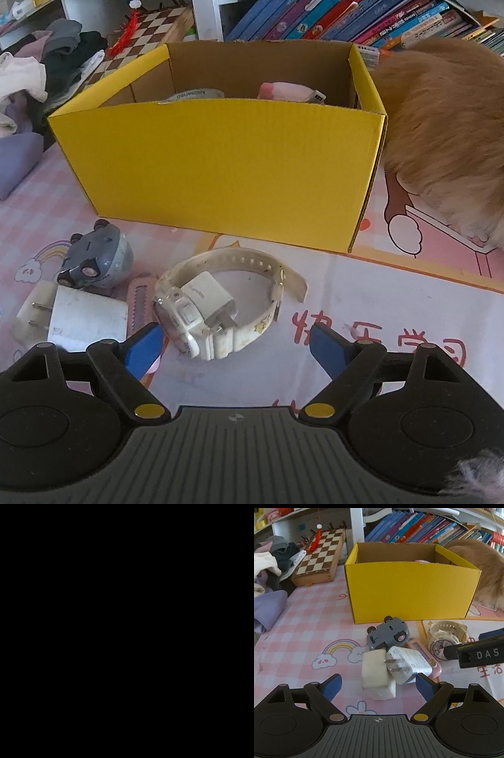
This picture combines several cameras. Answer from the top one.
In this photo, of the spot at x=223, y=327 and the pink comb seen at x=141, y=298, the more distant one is the pink comb seen at x=141, y=298.
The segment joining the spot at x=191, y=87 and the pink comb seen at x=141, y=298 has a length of 28.9 cm.
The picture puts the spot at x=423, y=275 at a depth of 20.1 cm.
